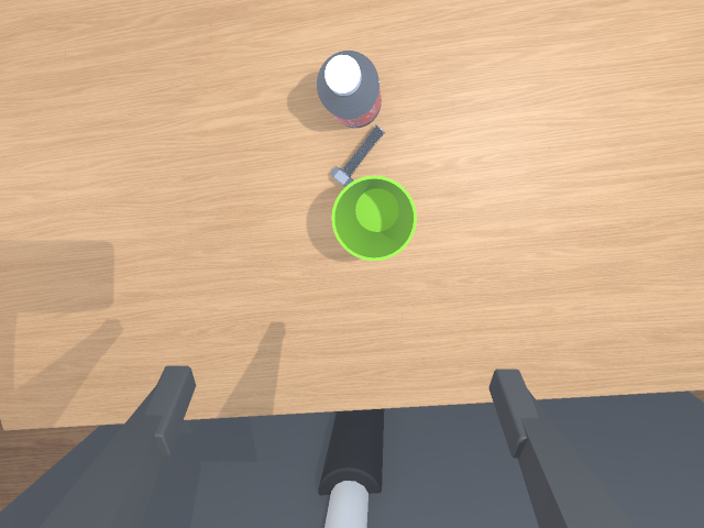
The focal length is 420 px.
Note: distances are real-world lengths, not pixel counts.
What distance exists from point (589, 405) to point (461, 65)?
593mm

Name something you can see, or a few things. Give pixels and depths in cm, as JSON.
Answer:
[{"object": "cup", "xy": [374, 218], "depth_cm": 50.5}, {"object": "bolt", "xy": [356, 157], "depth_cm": 47.8}, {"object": "bottle", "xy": [350, 88], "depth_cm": 35.0}]

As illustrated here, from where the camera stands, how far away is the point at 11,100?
0.519m

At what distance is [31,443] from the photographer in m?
1.673

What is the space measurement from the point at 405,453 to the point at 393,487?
7.3 cm

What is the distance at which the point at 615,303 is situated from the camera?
19.85 inches

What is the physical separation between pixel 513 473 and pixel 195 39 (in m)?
0.691

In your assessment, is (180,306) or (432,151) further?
(180,306)

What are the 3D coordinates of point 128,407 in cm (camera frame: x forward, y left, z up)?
(60.0, 32.3, -20.7)

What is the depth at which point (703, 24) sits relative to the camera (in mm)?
434

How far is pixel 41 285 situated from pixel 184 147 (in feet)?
0.938

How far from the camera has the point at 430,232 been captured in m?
0.506

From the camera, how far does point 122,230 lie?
54.3cm

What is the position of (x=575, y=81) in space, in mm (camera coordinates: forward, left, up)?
(457, -246, 200)

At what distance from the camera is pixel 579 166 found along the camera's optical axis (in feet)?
1.558

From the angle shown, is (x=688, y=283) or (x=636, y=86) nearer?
(x=636, y=86)

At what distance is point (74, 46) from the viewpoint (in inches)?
19.61

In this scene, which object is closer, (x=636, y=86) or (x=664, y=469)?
(x=636, y=86)
